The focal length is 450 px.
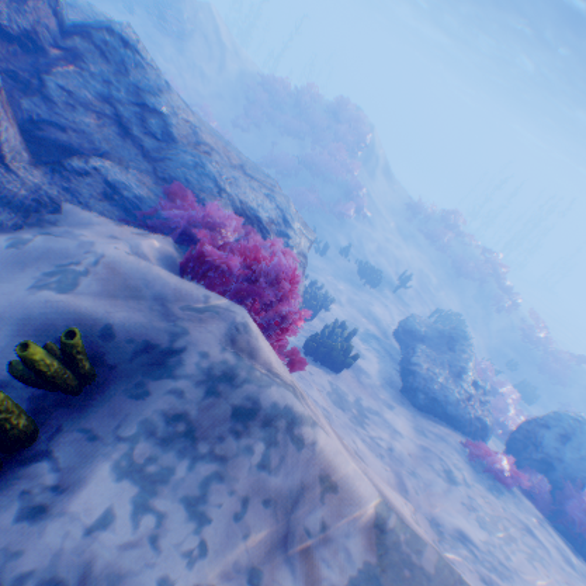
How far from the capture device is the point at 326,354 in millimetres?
9911

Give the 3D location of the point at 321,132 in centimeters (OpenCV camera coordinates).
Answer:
(145, -791, 2361)

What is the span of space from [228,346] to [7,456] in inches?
62.9

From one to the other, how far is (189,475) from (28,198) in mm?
4181

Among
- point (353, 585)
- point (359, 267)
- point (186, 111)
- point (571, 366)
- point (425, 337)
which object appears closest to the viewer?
point (353, 585)

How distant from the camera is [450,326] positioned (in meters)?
14.0

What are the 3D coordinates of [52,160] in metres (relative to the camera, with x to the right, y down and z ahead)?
(-3.30, -1.77, 6.52)

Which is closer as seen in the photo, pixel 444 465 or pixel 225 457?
pixel 225 457

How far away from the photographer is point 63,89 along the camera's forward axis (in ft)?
23.2

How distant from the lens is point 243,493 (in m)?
2.83

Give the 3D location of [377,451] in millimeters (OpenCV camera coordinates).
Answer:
(1482, 2803, 7581)

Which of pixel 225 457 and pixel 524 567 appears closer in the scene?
pixel 225 457

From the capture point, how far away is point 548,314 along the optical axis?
38786 millimetres

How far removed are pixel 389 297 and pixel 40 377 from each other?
16690 mm

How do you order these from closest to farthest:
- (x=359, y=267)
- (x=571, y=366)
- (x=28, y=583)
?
1. (x=28, y=583)
2. (x=359, y=267)
3. (x=571, y=366)

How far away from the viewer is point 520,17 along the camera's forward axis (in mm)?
25936

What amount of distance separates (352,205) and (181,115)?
44.8 ft

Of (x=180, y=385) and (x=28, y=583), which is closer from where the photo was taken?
(x=28, y=583)

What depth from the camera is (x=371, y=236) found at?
21.1 meters

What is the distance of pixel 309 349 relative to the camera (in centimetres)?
973

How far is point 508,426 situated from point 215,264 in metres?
13.4

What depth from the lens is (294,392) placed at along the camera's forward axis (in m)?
3.49

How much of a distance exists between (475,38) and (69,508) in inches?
1659
